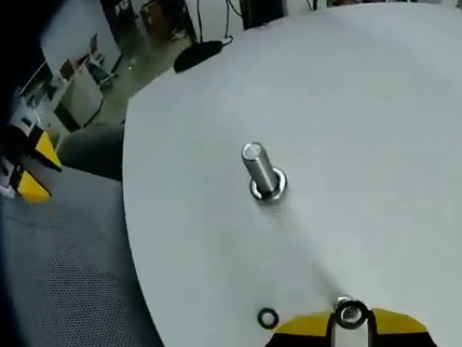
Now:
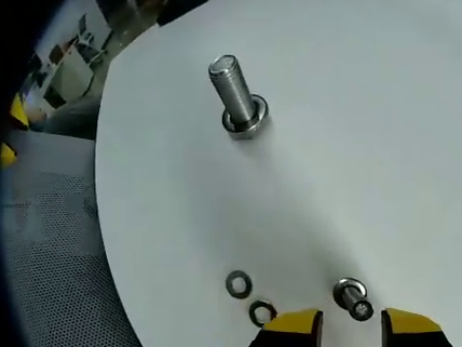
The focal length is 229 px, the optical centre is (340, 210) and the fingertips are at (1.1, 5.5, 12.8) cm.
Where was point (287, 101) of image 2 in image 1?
[299, 158]
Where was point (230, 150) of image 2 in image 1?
[256, 213]
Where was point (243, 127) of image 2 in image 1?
[267, 195]
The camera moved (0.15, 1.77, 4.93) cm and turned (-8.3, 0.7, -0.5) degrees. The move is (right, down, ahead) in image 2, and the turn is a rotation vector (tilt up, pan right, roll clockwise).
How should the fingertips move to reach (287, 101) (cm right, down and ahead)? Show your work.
Match in image 1: (299, 158)
Lens distortion: too large to triangulate
Depth ≈ 17.2 cm
Right of the camera ≈ -4.5 cm
Down from the camera ≈ -9.2 cm
Offset = (right, down, depth) − fingertips = (-4.5, -9.2, 17.2) − (1.1, 5.5, 12.8) = (-5.6, -14.7, 4.4) cm
Would the fingertips close on that exact spot? no
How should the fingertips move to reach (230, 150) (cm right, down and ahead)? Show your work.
Match in image 1: (256, 213)
Lens distortion: too large to triangulate
Depth ≈ 15.8 cm
Right of the camera ≈ -8.6 cm
Down from the camera ≈ -4.6 cm
Offset = (right, down, depth) − fingertips = (-8.6, -4.6, 15.8) − (1.1, 5.5, 12.8) = (-9.7, -10.1, 3.0) cm
Would the fingertips close on that exact spot? no
